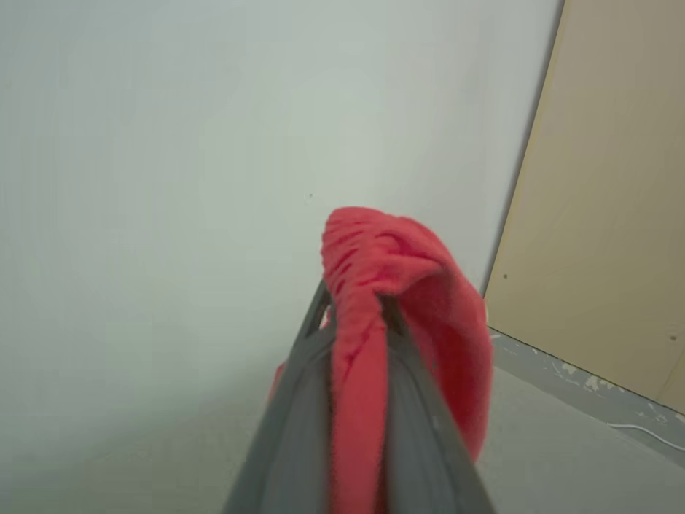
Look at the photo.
Operator: What distance separates the tan panel at (674, 214) from the camera?
Robot: about 906 mm
Operator: Which is further off, the spot at pixel (672, 92) or the spot at pixel (189, 181)?
Robot: the spot at pixel (672, 92)
Operator: From the camera, how far is the spot at pixel (557, 219)?
Robot: about 1094 mm
Operator: please estimate depth for the spot at pixel (530, 461)
Robot: about 404 mm
Operator: For the spot at pixel (205, 149) and the spot at pixel (20, 325), which is farther from the camera?
Robot: the spot at pixel (205, 149)
Operator: Are the camera and the spot at pixel (40, 422) separated by more than 700 mm? (Y/N)
Robot: N
Operator: Distance of the tan panel at (674, 214) relative to the spot at pixel (20, 325)?
Robot: about 1349 mm
Operator: what's the real distance the spot at pixel (40, 422) to the spot at pixel (530, 461)
Robot: about 593 mm
